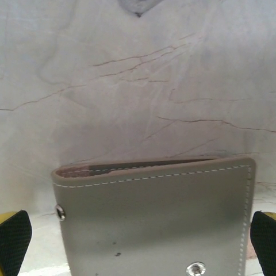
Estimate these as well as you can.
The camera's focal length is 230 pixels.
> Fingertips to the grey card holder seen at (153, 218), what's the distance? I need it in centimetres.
0.6 centimeters
